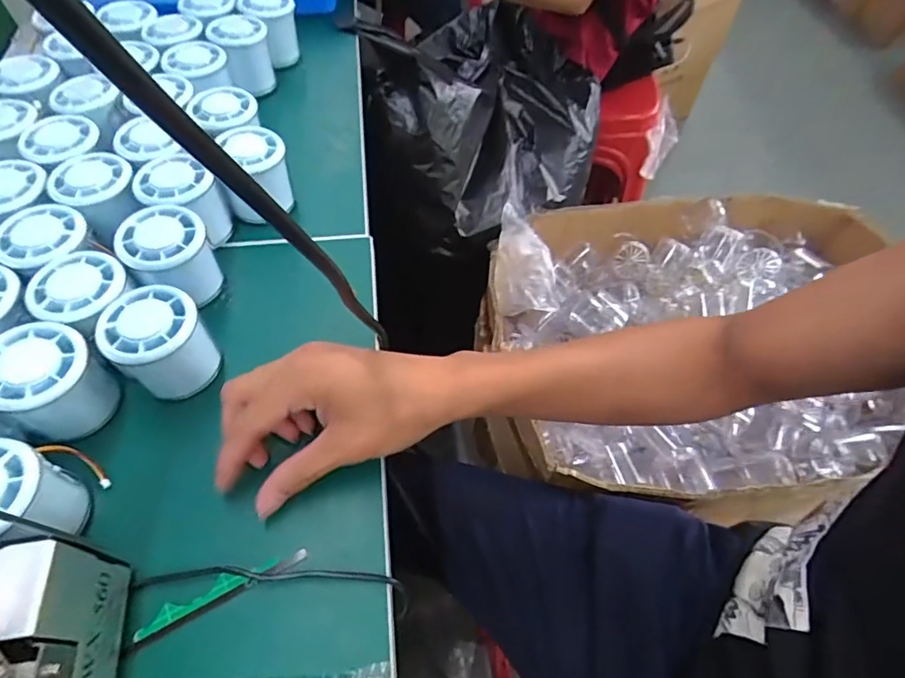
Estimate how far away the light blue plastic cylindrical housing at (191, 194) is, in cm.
40.8
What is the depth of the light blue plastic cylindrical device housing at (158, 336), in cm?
33.8
